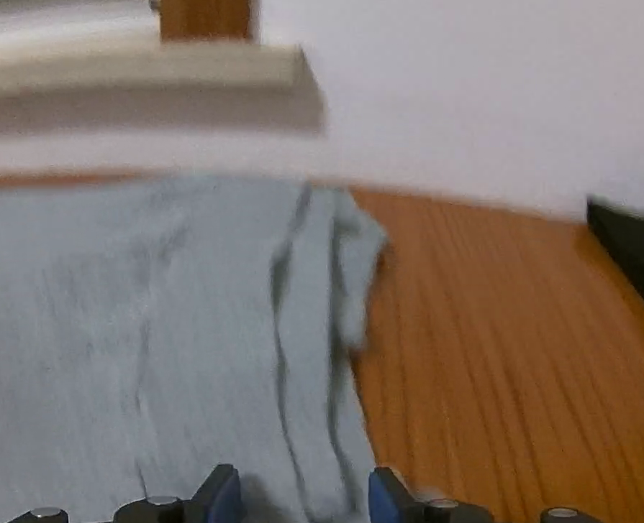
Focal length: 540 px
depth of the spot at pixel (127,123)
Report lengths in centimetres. 43.9
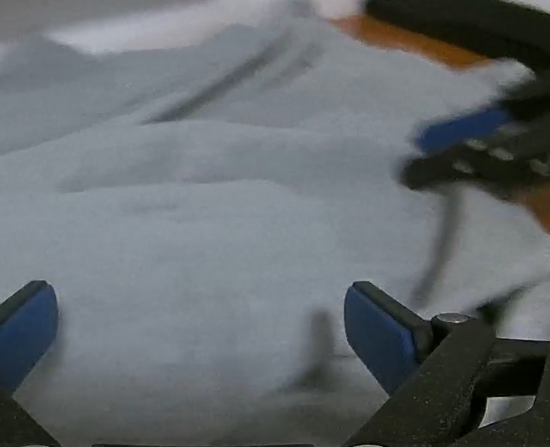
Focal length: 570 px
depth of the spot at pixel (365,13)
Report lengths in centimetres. 66.4
